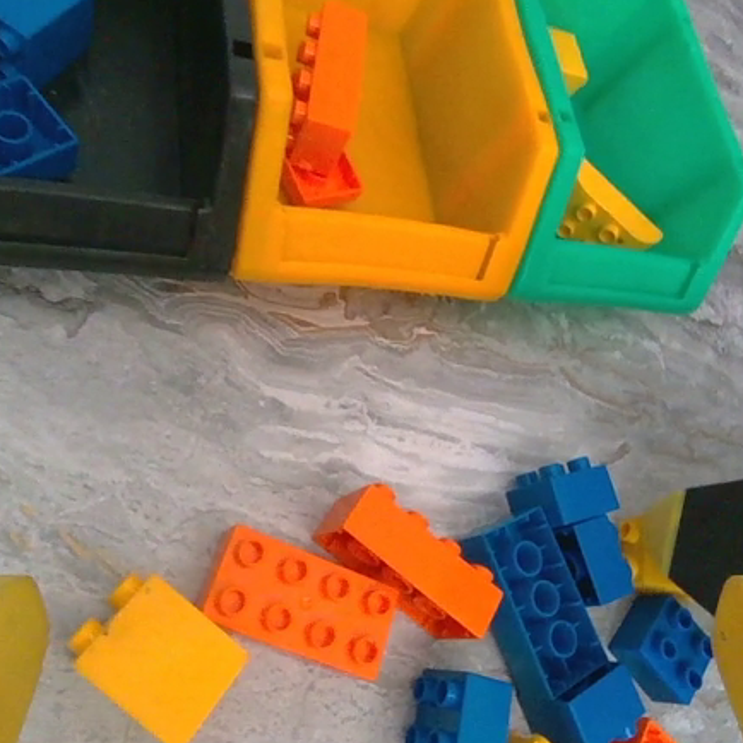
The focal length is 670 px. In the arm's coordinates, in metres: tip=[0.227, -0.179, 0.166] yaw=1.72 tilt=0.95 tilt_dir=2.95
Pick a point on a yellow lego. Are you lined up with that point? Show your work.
Yellow lego: at (161, 659)
Where the gripper would land, going straight down: (199, 641)
Offset right in the picture ~ -0.010 m
Offset up in the picture ~ -0.005 m
Picture right, in the arm's axes = (cos(yaw), sin(yaw)) = (cos(1.72), sin(1.72)) = (-0.149, 0.989)
Picture up, in the arm's axes = (-sin(yaw), cos(yaw)) = (-0.989, -0.149)
Move = offset right * picture right + offset up * picture up = -0.010 * (-0.149, 0.989) + (-0.005) * (-0.989, -0.149) = (0.006, -0.009) m
Goal = tip + move = (0.227, -0.179) + (0.006, -0.009) = (0.233, -0.188) m
Length of the move = sqrt(0.006**2 + (-0.009)**2) = 0.011 m
Lined up (within 0.02 m)? 0.011 < 0.02, so yes
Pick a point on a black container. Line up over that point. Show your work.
Black container: at (161, 96)
Where the gripper would land, going straight down: (199, 641)
Offset right in the picture ~ -0.035 m
Offset up in the picture ~ 0.217 m
Picture right, in the arm's axes = (cos(yaw), sin(yaw)) = (cos(1.72), sin(1.72)) = (-0.149, 0.989)
Picture up, in the arm's axes = (-sin(yaw), cos(yaw)) = (-0.989, -0.149)
Move = offset right * picture right + offset up * picture up = -0.035 * (-0.149, 0.989) + 0.217 * (-0.989, -0.149) = (-0.209, -0.067) m
Goal = tip + move = (0.227, -0.179) + (-0.209, -0.067) = (0.018, -0.246) m
Length of the move = sqrt((-0.209)**2 + (-0.067)**2) = 0.219 m
Already lined up (within 0.02 m)? 0.219 >= 0.02, so no
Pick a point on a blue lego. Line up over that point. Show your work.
Blue lego: at (21, 9)
Where the gripper would land, going straight down: (199, 641)
Offset right in the picture ~ -0.088 m
Offset up in the picture ~ 0.207 m
Picture right, in the arm's axes = (cos(yaw), sin(yaw)) = (cos(1.72), sin(1.72)) = (-0.149, 0.989)
Picture up, in the arm's axes = (-sin(yaw), cos(yaw)) = (-0.989, -0.149)
Move = offset right * picture right + offset up * picture up = -0.088 * (-0.149, 0.989) + 0.207 * (-0.989, -0.149) = (-0.192, -0.118) m
Goal = tip + move = (0.227, -0.179) + (-0.192, -0.118) = (0.035, -0.297) m
Length of the move = sqrt((-0.192)**2 + (-0.118)**2) = 0.225 m
Already lined up (within 0.02 m)? 0.225 >= 0.02, so no
